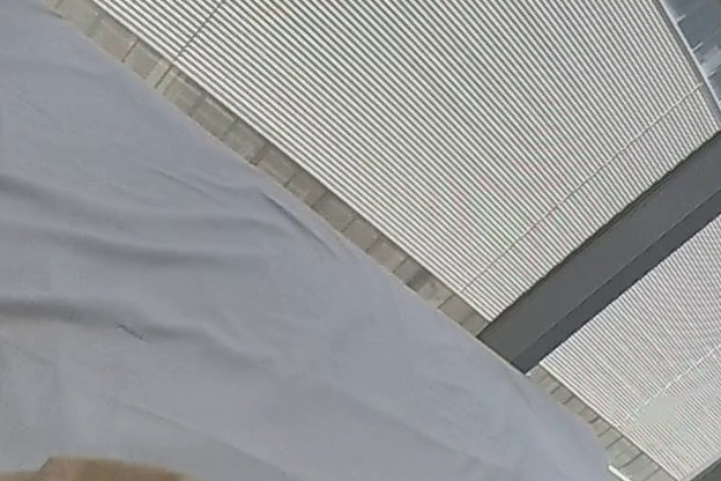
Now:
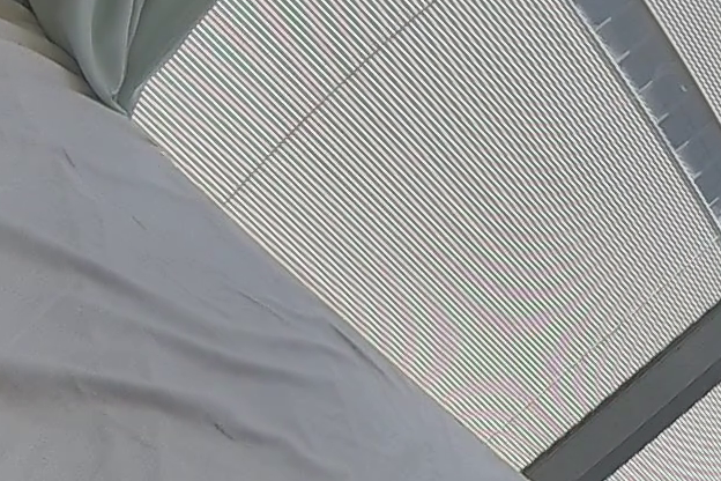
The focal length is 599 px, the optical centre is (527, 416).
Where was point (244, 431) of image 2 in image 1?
[156, 326]
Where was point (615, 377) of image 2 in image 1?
[578, 233]
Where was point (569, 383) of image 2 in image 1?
[529, 239]
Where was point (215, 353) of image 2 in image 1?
[126, 242]
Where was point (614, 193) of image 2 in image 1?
[577, 38]
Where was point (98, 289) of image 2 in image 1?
out of view
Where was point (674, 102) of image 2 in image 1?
out of view
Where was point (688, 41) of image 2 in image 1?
out of view
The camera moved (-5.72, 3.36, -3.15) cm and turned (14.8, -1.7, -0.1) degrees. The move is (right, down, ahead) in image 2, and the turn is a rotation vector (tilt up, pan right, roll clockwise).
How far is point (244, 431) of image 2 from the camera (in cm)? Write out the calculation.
Match in image 1: (156, 326)
Lens distortion: too large to triangulate
Estimated depth ≈ 55.4 cm
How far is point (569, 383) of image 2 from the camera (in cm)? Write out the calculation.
Match in image 1: (529, 239)
Lens distortion: small
Without the rotation = (529, 239) rotated by (-14.8, 1.7, 0.1) degrees = (547, 399)
Shift in x = 547 - 569 = -22 px
Pixels from centre = 547 - 527 = 20 px
Depth = (focal length · move right - pixels from centre · move ahead) / shift = (599 · (-5.72) - 20 · (-3.15)) / (-22) = (-3426.28 - (-63)) / (-22) = -3363.28 / (-22) = 152.9 cm
